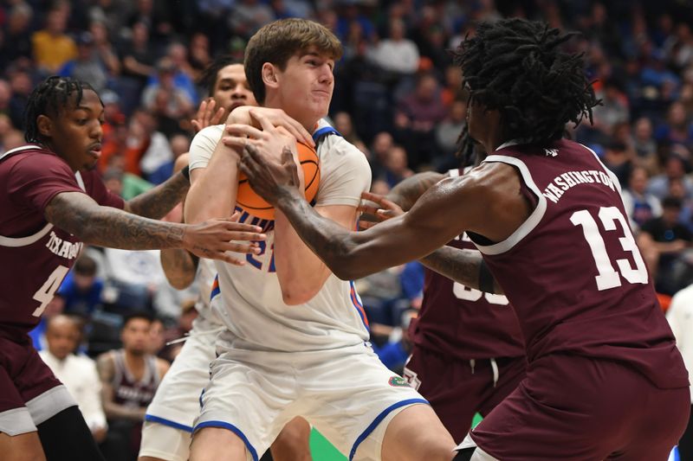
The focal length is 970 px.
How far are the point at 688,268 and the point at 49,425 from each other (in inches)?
384

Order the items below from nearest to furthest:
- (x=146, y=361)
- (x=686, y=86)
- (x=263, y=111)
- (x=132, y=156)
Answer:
(x=263, y=111), (x=146, y=361), (x=132, y=156), (x=686, y=86)

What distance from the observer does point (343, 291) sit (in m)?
4.43

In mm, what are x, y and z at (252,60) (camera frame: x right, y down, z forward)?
(-420, -758, 4328)

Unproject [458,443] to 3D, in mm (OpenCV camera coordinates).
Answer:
(574, 1091, 4965)

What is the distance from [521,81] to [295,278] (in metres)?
1.22

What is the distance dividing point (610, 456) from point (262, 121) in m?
1.86

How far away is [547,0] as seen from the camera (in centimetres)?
2002

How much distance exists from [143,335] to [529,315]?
6.17m

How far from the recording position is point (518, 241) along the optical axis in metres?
3.34

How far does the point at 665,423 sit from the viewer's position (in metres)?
3.29

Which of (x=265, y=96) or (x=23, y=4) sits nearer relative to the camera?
(x=265, y=96)

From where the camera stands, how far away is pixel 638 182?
560 inches

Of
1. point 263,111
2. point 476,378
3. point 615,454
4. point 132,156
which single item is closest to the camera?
point 615,454

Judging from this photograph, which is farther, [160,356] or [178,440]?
[160,356]

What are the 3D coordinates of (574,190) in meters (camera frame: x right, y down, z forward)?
(0.79, -0.14, 3.37)

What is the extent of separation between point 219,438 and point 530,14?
1751cm

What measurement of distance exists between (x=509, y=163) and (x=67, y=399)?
2.51 metres

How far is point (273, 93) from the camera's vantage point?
14.1 ft

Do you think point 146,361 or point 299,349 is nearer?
point 299,349

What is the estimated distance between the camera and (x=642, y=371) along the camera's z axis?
3.23 m

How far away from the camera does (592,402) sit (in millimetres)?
3186

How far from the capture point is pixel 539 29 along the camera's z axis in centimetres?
363
